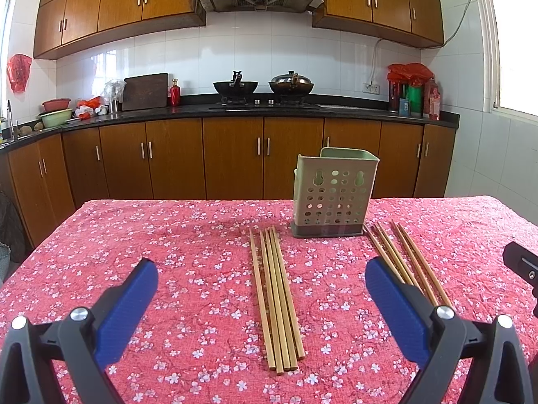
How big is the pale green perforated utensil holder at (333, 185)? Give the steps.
Physical span: about 15.5 cm
Opposite edges: (332, 236), (337, 148)
Span in pixels = sqrt((337 - 332)^2 + (236 - 148)^2) = 88 px
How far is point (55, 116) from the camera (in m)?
1.570
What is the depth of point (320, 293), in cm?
29.5
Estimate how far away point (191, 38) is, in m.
1.761
